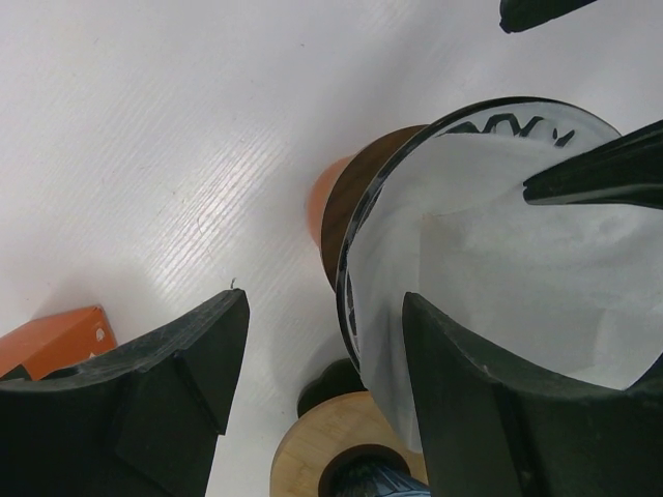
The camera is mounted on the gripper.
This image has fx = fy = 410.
<question>Give me the range from the camera to point (349, 334). [inches] Just the number.</question>
<answer>4.8</answer>
<question>Depth estimate for point (333, 339), please. [inches] Just the number.</question>
<answer>13.3</answer>
<question>Point (324, 67) is how far from point (333, 339), in inches? Just the number.</question>
<answer>8.3</answer>
<question>Estimate the distance from the camera to point (324, 67). [inches] Just the number.</question>
<answer>11.7</answer>
<question>Give the depth of point (95, 286) relative to the camera. [inches] Just the number.</question>
<answer>11.9</answer>
<question>From the camera, how far is point (593, 103), in inches? Just the number.</question>
<answer>13.0</answer>
